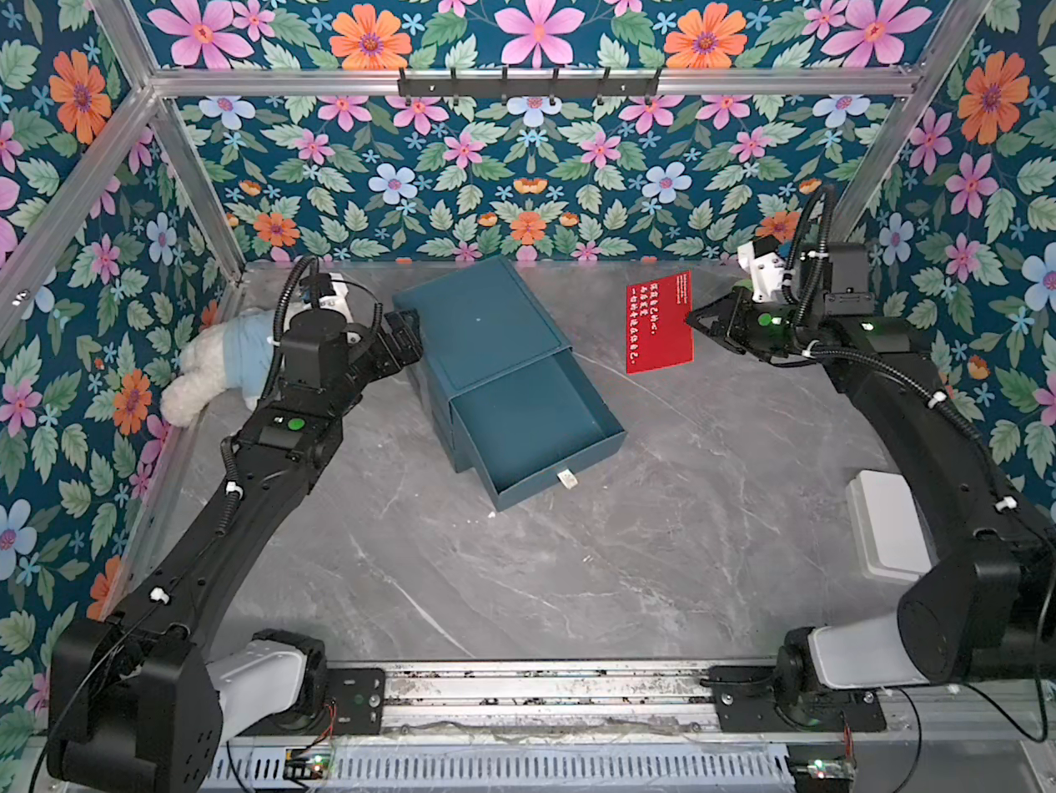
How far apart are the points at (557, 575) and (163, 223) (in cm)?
85.6
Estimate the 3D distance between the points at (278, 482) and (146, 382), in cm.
58.8
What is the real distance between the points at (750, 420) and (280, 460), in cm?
75.8
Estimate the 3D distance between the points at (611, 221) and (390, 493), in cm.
65.0
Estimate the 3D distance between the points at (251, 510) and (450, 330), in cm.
38.8
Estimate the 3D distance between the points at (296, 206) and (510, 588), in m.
0.771
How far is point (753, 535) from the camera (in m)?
0.884
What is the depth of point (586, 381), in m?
0.801
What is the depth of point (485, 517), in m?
0.908
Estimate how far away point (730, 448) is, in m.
0.973
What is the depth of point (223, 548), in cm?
47.4
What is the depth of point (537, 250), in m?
1.237
